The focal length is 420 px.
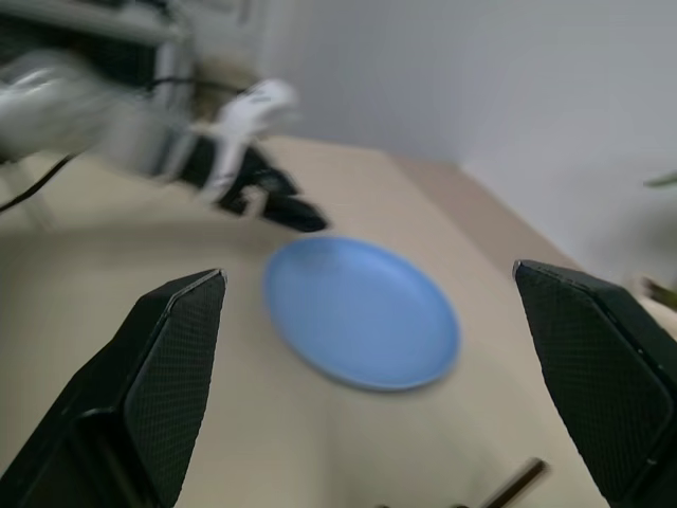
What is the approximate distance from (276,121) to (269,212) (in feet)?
0.28

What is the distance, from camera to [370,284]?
1.445 ft

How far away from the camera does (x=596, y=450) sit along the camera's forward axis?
0.237 ft

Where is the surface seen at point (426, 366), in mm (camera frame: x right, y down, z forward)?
(80, 97, 360)

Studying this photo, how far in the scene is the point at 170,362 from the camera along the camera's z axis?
0.07 meters

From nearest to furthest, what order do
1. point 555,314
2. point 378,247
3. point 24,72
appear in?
point 555,314 < point 24,72 < point 378,247

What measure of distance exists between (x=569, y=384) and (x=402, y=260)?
40.9 cm

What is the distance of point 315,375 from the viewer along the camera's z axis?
12.91 inches

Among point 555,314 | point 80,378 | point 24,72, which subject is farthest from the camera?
point 24,72

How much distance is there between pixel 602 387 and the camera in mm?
70

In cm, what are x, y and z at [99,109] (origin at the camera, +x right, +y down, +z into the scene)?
(-16.0, -9.9, 28.3)

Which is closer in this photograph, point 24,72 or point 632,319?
point 632,319

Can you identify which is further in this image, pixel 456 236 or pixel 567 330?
pixel 456 236

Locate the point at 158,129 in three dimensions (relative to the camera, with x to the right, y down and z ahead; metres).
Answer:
(-0.131, -0.093, 0.310)

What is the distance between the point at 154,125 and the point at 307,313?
0.20 metres

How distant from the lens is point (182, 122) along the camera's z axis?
0.33 metres

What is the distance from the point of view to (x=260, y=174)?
37.4cm

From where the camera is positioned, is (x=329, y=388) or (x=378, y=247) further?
(x=378, y=247)

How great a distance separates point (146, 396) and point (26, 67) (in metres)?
0.29

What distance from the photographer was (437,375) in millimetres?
350

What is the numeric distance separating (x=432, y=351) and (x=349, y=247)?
0.15 m

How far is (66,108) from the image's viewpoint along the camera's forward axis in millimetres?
270

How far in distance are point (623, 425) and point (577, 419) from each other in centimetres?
1.3
